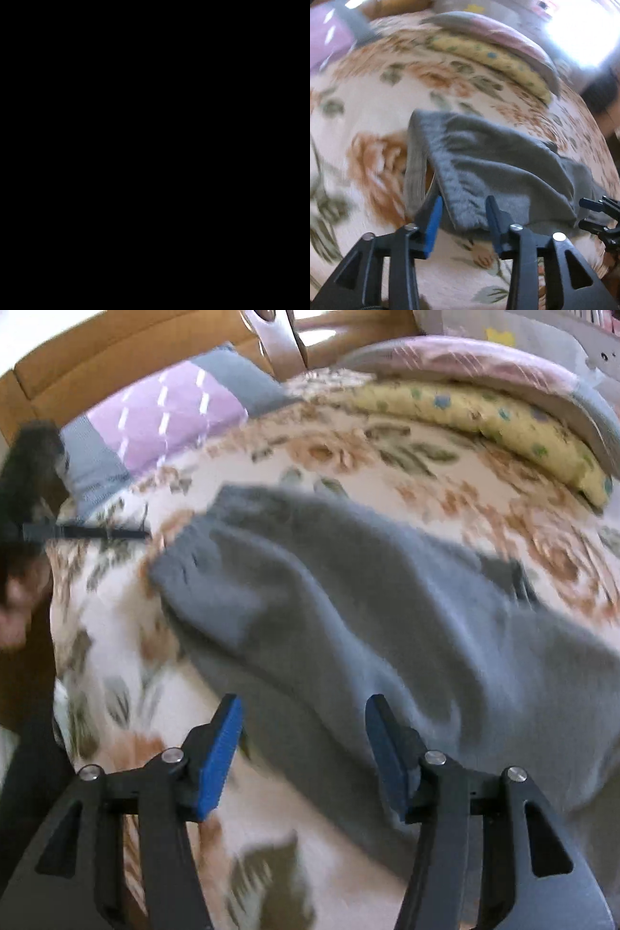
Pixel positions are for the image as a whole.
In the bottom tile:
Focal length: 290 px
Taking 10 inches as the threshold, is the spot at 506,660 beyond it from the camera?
no
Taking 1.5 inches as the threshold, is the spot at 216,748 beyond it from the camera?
yes
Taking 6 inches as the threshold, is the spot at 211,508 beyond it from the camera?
yes
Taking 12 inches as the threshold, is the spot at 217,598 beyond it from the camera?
no
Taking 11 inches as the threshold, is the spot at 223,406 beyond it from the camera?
yes
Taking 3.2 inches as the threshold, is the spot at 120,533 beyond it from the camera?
yes
